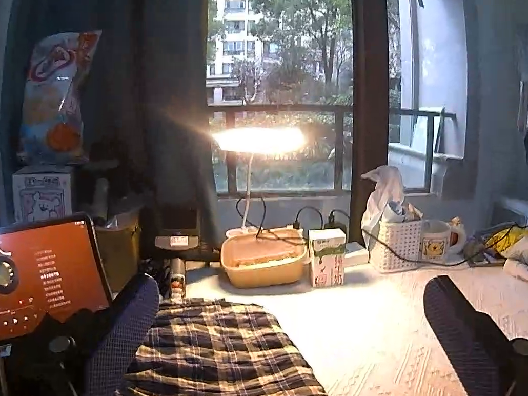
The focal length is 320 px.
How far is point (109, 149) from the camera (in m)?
0.568
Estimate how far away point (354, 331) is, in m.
0.449
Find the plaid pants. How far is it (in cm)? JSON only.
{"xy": [217, 377], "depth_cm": 30.1}
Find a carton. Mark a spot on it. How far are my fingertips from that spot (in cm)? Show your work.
Where the fingertips would meet: pixel (290, 270), depth ≈ 13.1 cm
Carton: pixel (324, 263), depth ≈ 57.9 cm
Forward = object depth - fingertip depth = 57.9 - 13.1 = 44.8 cm
Right of the fingertips ≈ 6.3 cm
Down from the fingertips ≈ 10.8 cm
Distance = √(forward² + right² + down²) = √(44.8² + 6.3² + 10.8²) = 46.5 cm
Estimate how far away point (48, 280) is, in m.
0.358
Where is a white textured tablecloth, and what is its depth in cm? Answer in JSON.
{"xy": [402, 361], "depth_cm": 36.9}
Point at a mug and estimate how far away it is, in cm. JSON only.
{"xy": [434, 241], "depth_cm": 64.4}
